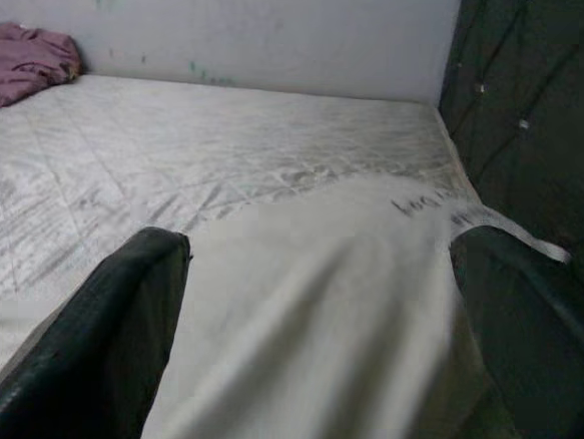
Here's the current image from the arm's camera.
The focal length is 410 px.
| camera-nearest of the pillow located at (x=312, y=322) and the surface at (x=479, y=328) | surface at (x=479, y=328) |
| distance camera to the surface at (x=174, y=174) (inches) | 32 |
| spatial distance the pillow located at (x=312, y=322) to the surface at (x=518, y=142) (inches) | 20 |
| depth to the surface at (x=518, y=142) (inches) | 24 |
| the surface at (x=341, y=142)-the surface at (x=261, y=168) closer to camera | surface at (x=261, y=168) |
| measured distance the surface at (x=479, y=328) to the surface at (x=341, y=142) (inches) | 36 |
